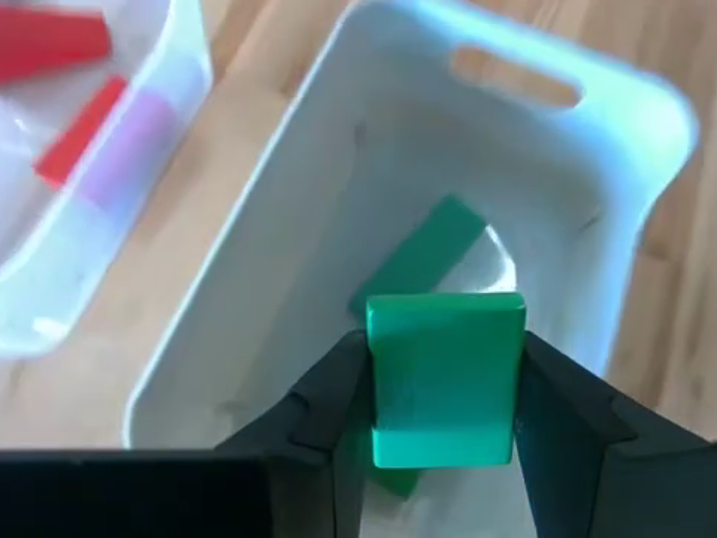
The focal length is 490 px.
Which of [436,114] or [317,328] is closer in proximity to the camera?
[317,328]

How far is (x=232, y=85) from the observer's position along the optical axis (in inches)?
10.59

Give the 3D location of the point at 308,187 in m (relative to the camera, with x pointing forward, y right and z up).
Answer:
(0.218, -0.022, 0.036)

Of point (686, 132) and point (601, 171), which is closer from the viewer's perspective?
point (686, 132)

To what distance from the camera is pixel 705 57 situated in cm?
28.2

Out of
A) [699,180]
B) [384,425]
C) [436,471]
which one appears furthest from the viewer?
[699,180]

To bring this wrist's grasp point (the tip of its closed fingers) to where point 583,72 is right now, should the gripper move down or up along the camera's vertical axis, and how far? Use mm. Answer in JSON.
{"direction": "up", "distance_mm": 98}

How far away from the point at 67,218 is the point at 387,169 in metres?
0.141

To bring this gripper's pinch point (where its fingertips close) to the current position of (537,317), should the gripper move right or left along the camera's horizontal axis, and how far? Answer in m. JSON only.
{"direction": "right", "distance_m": 0.067}

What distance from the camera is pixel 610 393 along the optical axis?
0.073 metres

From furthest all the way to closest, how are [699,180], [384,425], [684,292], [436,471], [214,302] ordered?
[699,180], [684,292], [436,471], [214,302], [384,425]

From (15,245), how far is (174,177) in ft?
0.249

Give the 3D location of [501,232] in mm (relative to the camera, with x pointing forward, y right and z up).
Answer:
(240, 72, 18)

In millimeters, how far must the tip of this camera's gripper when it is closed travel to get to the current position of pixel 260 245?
99

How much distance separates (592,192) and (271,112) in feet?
0.563

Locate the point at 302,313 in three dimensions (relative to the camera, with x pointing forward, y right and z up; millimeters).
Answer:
(226, -25, -20)

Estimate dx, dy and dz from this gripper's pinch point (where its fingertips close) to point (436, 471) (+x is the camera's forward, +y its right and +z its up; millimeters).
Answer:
(98, 15, -67)

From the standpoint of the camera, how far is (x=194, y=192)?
24.8 centimetres

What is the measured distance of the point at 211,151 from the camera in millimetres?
256

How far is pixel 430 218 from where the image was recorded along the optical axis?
9.01 inches

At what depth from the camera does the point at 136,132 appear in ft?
0.713

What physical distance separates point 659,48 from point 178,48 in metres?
0.275

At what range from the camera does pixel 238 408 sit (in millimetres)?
213

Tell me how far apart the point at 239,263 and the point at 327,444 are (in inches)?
4.66

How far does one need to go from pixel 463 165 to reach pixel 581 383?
189 millimetres

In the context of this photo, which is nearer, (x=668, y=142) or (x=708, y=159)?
(x=668, y=142)

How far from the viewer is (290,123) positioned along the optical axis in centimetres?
17.3
